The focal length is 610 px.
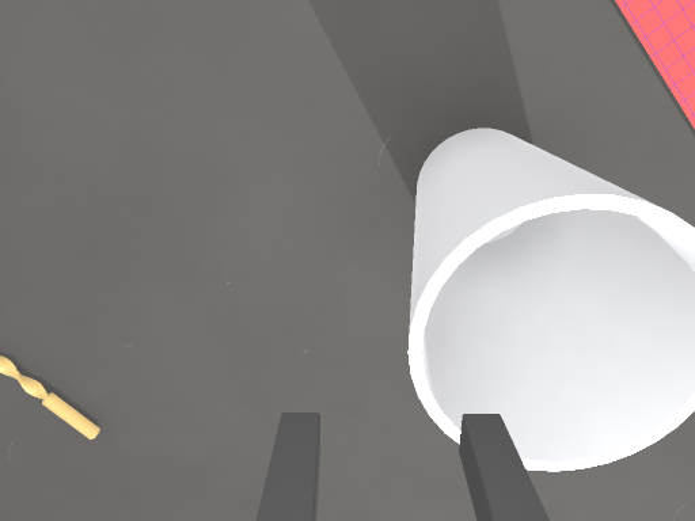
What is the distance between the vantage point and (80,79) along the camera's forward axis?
0.719 feet

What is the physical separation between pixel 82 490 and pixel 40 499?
2.3 cm

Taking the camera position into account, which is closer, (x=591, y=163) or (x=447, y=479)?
(x=591, y=163)

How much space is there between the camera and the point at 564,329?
0.177 metres

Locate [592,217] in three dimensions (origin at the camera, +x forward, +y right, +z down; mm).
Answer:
(178, 72, -13)

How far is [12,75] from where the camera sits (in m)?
0.219

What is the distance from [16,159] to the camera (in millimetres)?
232

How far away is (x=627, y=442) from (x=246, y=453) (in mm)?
191

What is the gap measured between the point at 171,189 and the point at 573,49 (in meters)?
0.155

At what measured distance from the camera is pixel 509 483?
0.341 ft

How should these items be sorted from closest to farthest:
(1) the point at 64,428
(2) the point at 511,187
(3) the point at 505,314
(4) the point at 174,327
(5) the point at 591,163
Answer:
(2) the point at 511,187 → (3) the point at 505,314 → (5) the point at 591,163 → (4) the point at 174,327 → (1) the point at 64,428

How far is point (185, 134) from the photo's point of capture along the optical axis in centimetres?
22.6

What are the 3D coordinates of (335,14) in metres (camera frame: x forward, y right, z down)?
(0.208, -0.004, -0.084)

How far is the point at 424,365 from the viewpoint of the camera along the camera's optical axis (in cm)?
13.2

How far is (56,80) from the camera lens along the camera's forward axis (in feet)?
0.720

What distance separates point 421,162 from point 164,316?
125mm

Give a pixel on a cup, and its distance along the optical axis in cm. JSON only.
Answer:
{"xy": [549, 303], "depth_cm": 19.0}

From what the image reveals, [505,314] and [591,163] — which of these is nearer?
[505,314]
